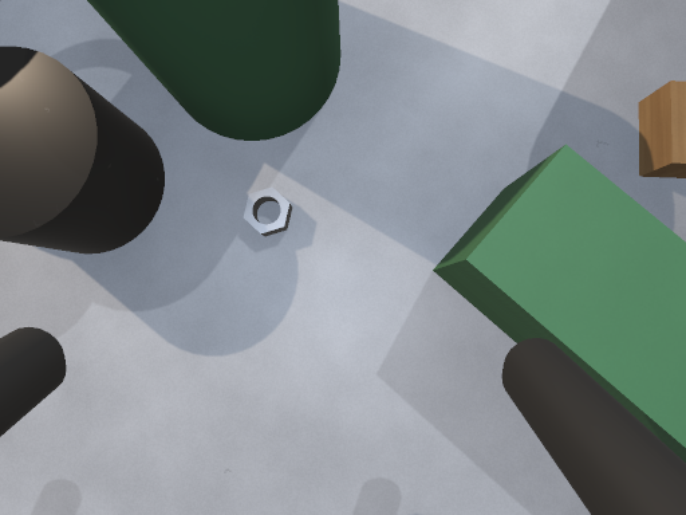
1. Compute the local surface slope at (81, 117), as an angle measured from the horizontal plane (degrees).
0
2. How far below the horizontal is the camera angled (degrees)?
85
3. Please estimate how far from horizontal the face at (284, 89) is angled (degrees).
90
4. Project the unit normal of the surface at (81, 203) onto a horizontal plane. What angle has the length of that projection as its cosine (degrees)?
1
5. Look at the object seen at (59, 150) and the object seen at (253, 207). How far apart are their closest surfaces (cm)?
4
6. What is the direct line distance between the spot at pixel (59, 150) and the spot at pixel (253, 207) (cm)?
6
